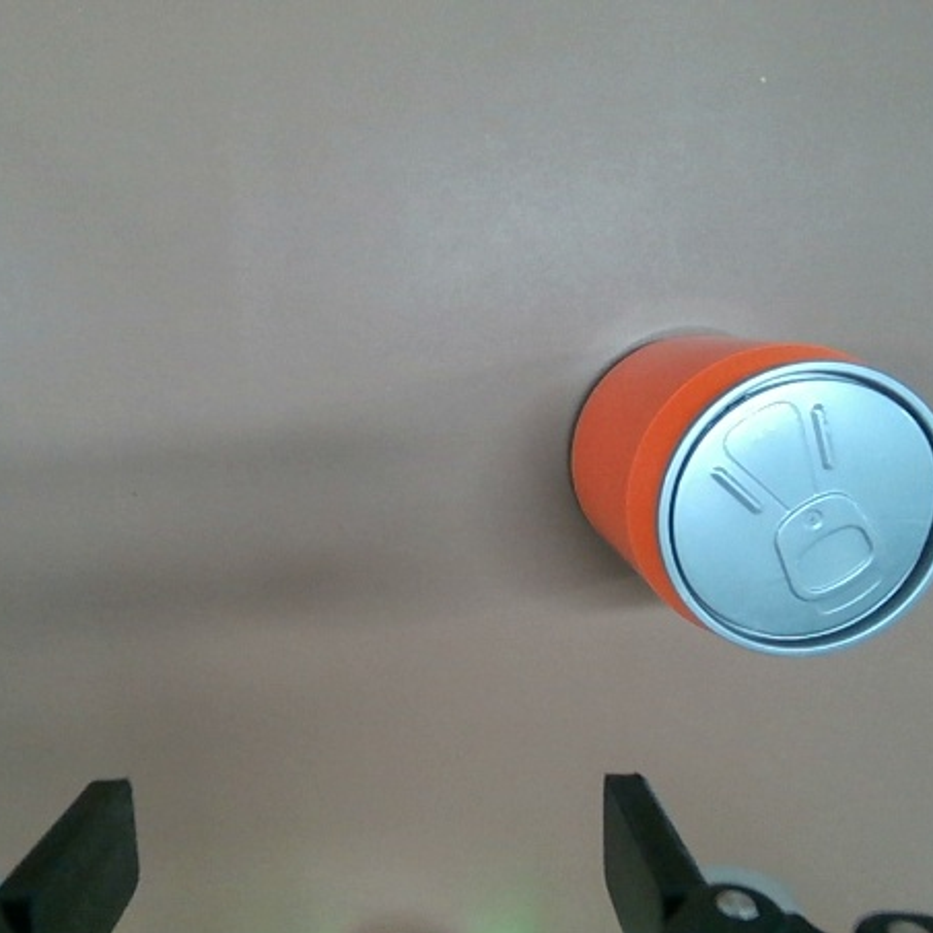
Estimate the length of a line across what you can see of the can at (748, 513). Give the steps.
Real size ≈ 16.4 cm
Edge pixels: (694, 622), (831, 348)
Apparent size = sqrt((831 - 694)^2 + (622 - 348)^2) = 306 px
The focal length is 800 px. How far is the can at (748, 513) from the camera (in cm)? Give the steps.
Distance from the camera = focal length * real size / apparent size = 800 * 16.4 / 306 = 42.9 cm
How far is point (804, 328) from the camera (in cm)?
60.5
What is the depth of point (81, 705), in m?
0.676
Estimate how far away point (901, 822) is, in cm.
70.3
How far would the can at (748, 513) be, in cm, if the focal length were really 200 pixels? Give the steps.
Distance from the camera = focal length * real size / apparent size = 200 * 16.4 / 306 = 10.7 cm
